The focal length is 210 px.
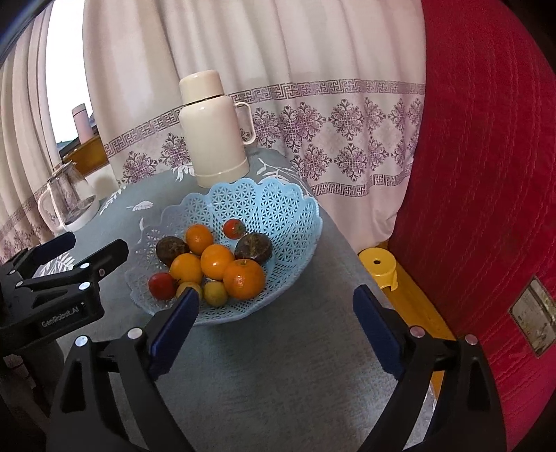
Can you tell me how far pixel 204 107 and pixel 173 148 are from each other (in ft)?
1.055

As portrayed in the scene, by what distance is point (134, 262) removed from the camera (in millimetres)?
198

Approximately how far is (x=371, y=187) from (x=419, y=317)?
2.120ft

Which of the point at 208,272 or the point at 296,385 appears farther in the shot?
the point at 208,272

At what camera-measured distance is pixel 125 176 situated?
0.569 m

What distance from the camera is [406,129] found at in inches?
28.62

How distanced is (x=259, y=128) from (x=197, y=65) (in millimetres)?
303

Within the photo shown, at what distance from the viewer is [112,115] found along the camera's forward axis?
456 millimetres

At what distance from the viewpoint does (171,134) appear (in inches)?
22.36

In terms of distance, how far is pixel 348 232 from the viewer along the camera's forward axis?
94.5 cm

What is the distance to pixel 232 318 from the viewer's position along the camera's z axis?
0.132m

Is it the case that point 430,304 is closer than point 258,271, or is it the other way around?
point 258,271

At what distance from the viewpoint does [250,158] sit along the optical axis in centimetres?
51.7

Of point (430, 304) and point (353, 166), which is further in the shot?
point (430, 304)

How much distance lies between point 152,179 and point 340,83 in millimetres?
669

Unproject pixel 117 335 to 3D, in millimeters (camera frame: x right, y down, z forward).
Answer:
(-180, 122, 172)

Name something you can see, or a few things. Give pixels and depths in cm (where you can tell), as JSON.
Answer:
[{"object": "red upholstered seat", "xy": [486, 174]}, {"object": "light blue lattice fruit basket", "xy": [278, 205], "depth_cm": 27.1}, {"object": "yellow stool", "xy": [378, 267], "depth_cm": 91.3}]

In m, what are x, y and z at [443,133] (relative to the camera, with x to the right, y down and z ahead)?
(0.695, -0.395, 0.614)
